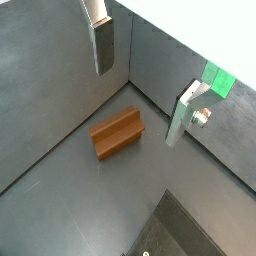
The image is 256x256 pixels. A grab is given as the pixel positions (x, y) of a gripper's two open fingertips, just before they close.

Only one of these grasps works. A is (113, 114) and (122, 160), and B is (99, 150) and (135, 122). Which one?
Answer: A

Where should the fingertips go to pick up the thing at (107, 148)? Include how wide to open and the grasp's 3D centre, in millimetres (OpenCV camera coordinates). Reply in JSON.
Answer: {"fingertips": [[99, 120], [130, 152]], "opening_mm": 88, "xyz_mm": [-22, 10, 317]}

